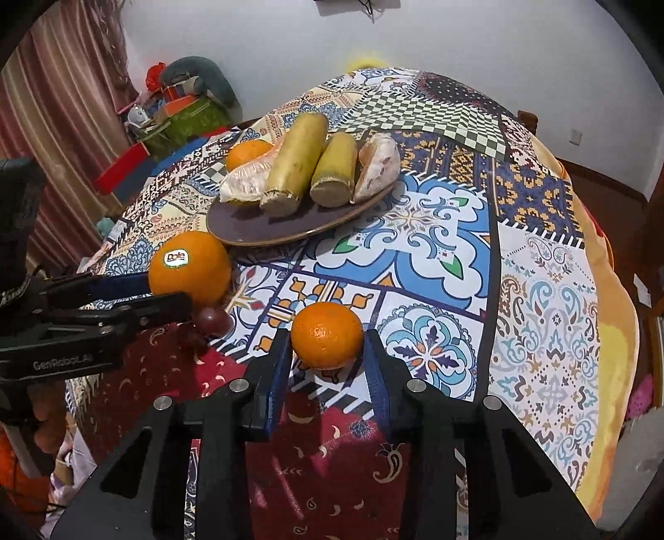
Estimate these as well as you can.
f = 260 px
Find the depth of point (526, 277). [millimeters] About 141 mm.
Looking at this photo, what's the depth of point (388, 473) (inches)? About 3.4 in.
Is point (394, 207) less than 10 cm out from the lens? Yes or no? No.
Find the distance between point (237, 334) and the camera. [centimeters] About 15.7 cm.
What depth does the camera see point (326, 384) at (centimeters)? About 12.4 cm.
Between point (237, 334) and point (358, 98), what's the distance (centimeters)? About 47.8 cm.
